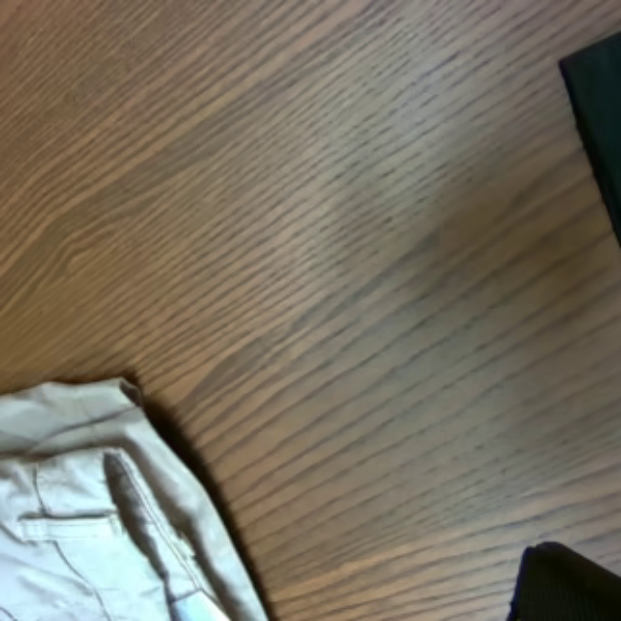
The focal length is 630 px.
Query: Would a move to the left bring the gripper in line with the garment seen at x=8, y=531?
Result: Yes.
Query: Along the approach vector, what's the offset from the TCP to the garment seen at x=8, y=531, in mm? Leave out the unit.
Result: 184
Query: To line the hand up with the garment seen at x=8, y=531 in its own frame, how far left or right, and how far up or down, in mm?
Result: left by 129, then down by 154
